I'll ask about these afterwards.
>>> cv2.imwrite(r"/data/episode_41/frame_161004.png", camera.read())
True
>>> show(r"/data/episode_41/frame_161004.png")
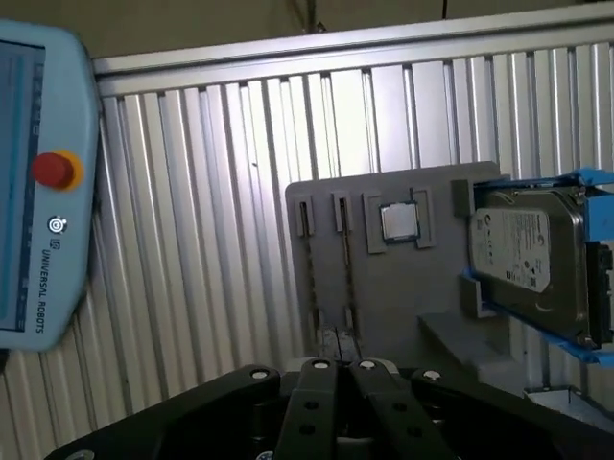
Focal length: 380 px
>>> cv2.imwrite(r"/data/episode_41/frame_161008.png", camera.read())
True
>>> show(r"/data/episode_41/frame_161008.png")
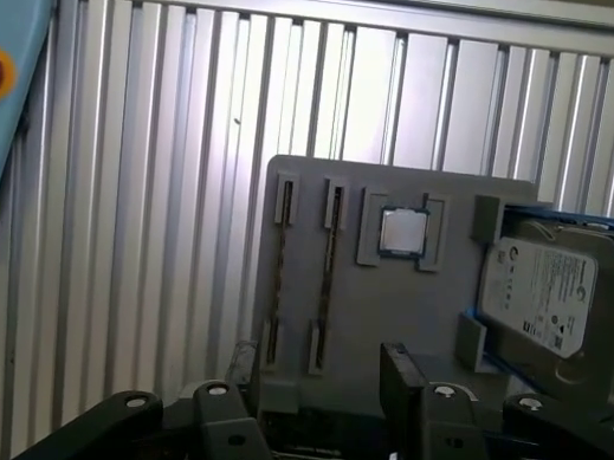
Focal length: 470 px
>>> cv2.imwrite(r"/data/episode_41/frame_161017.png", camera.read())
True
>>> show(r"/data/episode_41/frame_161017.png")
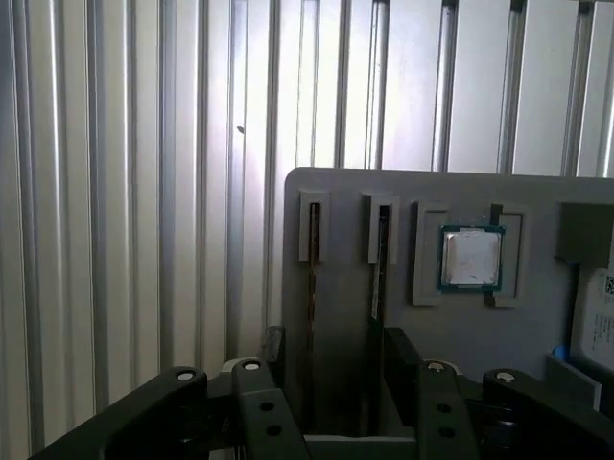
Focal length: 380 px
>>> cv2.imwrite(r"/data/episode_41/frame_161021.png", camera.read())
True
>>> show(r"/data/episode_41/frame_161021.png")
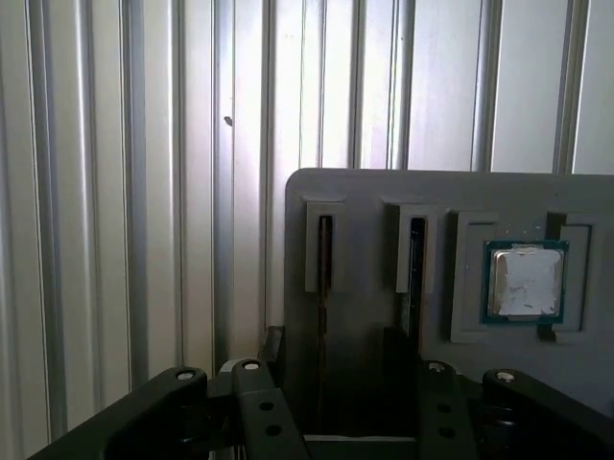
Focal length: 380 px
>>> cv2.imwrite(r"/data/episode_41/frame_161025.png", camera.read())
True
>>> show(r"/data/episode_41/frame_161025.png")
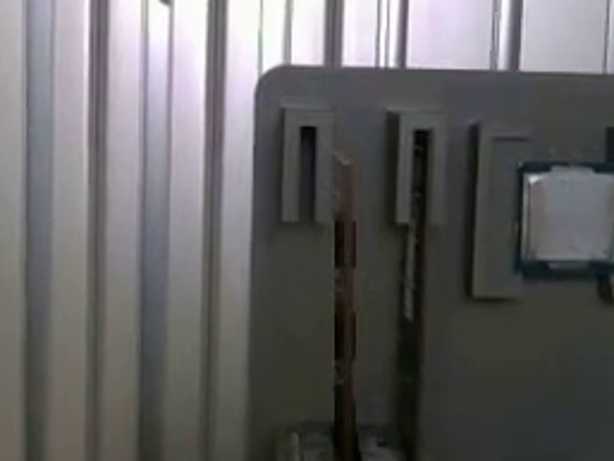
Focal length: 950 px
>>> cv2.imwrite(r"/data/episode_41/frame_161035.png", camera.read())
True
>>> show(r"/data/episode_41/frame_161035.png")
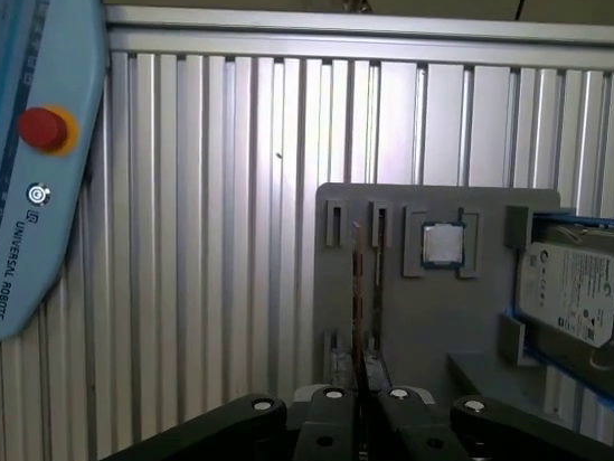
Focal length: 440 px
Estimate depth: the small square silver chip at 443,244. around 354 millimetres
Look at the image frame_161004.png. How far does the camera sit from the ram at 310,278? around 371 millimetres
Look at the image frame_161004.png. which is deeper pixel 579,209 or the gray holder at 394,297 the gray holder at 394,297
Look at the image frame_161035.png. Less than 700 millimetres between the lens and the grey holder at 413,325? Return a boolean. true
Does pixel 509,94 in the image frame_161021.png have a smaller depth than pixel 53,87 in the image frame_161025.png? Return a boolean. true
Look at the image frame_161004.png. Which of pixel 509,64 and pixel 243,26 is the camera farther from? pixel 243,26
